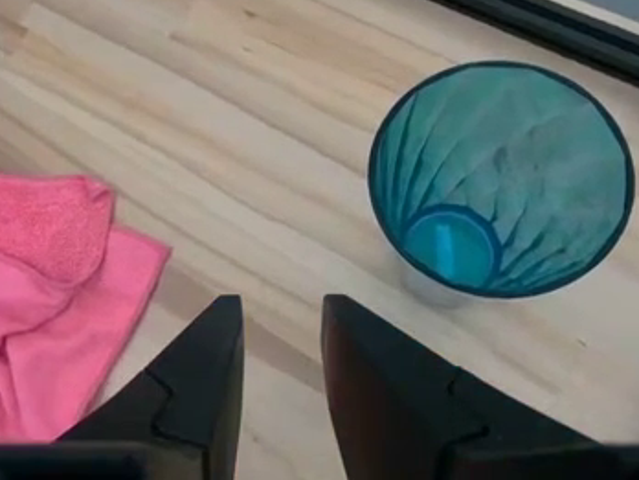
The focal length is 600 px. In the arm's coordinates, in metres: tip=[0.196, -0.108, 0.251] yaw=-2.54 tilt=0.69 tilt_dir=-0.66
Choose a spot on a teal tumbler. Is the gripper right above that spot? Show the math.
Teal tumbler: at (502, 175)
Going straight down, the gripper lands at: (358, 369)
Gap right in the image: about 0.082 m
Gap up in the image: about 0.094 m
Image right, in the arm's axes = (cos(yaw), sin(yaw)) = (cos(-2.54), sin(-2.54)) = (-0.824, -0.566)
Image up, in the arm's axes = (-sin(yaw), cos(yaw)) = (0.566, -0.824)
Move = gap right * image right + gap up * image up = 0.082 * (-0.824, -0.566) + 0.094 * (0.566, -0.824) = (-0.014, -0.124) m
Goal = tip + move = (0.196, -0.108) + (-0.014, -0.124) = (0.182, -0.232) m
Length of the move = sqrt((-0.014)^2 + (-0.124)^2) = 0.125 m
Lined up (within 0.02 m)? 0.125 >= 0.02, so no
